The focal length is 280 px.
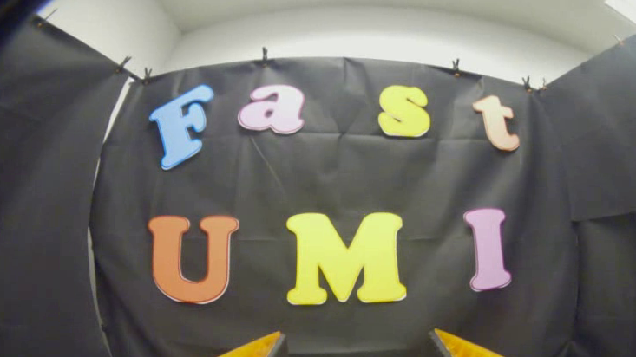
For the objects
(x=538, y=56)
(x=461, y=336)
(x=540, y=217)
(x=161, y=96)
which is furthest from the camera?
(x=538, y=56)

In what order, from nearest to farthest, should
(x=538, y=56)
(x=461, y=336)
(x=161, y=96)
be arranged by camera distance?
(x=461, y=336) < (x=161, y=96) < (x=538, y=56)

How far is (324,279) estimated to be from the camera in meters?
0.746

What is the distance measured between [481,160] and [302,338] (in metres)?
0.899

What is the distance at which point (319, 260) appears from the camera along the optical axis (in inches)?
30.20

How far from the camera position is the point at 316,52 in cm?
119.0

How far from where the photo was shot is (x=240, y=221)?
2.666 feet

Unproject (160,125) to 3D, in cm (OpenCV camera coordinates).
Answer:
(-62.3, -26.7, 95.1)

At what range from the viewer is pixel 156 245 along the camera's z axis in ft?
2.540

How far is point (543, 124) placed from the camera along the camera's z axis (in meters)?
0.943

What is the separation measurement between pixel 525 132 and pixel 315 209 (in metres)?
0.940

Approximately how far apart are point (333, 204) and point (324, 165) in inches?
5.76

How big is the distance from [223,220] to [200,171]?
0.215 metres

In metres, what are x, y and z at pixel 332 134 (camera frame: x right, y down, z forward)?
(0.046, -0.169, 0.926)

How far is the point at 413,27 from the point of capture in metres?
1.305

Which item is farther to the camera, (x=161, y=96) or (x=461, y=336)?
(x=161, y=96)

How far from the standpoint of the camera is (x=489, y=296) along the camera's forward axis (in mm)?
671

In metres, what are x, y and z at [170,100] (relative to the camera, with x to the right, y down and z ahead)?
(-0.618, -0.399, 0.999)

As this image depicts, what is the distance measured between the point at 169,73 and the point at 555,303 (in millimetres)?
1929

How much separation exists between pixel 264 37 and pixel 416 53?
30.78 inches

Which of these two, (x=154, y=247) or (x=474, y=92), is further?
(x=474, y=92)

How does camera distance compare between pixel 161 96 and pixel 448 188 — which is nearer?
pixel 448 188

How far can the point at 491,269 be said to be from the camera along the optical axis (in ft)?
2.312
